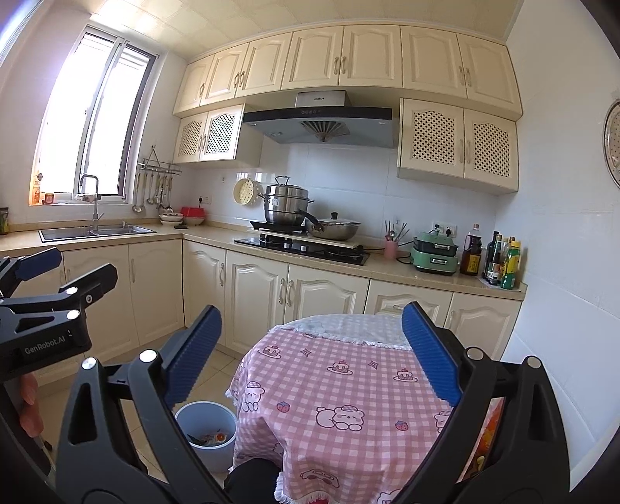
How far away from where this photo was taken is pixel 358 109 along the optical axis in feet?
3.537

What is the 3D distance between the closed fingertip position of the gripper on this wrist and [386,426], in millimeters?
325

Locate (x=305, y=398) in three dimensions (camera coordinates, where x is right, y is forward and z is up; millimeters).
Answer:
(-12, 349, -275)

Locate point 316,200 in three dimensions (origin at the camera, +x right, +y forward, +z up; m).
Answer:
(0.032, 1.693, 0.276)

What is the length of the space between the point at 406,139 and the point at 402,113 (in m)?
0.162

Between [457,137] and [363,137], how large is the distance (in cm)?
59.1

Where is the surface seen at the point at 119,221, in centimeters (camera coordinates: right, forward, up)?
(-143.4, 136.0, 13.5)

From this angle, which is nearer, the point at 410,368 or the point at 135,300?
the point at 410,368

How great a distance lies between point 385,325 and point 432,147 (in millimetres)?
991

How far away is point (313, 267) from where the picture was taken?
1.134m

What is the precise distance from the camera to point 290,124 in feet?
4.350

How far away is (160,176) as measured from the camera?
5.544 feet

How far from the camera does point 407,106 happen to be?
1.142 meters

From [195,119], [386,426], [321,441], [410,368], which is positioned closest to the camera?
[321,441]

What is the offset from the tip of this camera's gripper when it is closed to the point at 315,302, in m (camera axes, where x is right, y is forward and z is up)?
(0.015, 1.017, -0.273)

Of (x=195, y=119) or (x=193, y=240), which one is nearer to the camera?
(x=193, y=240)

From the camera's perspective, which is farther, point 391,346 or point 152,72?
point 152,72

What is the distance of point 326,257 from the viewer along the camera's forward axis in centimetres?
122.8

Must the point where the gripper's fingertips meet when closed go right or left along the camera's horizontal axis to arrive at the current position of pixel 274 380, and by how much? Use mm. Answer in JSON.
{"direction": "left", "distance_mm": 70}

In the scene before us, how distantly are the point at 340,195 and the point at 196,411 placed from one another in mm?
1516

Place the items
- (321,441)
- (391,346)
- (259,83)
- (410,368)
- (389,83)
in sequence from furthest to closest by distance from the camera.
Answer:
1. (259,83)
2. (389,83)
3. (391,346)
4. (410,368)
5. (321,441)

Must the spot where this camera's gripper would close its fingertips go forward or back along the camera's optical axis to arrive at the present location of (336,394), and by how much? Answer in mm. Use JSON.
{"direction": "forward", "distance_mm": 237}

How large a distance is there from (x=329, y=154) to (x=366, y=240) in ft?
2.197

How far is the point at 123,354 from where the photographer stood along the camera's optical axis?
38.54 inches

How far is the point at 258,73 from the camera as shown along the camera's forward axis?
133.2 cm

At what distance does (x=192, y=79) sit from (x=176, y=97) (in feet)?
0.725

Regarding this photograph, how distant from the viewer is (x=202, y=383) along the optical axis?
1070mm
